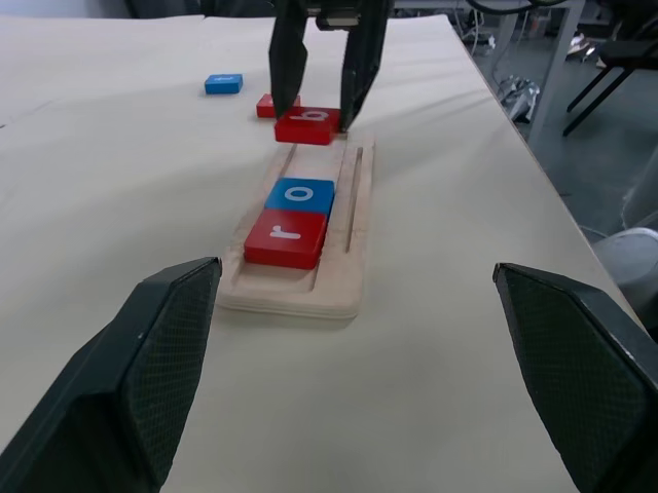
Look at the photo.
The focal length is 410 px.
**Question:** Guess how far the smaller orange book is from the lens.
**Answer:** There isn't a smaller orange book in this view.

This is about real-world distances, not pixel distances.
**Question:** How far is the spot at (40,104) to the spot at (538,290)?
**Answer:** Approximately 42 cm.

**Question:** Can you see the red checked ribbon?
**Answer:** No.

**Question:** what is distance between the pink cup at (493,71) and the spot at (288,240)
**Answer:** I don't see any pink cup in this image.

**Question:** What's the range from the camera to the spot at (582,441)?
**Answer:** Approximately 7 cm.

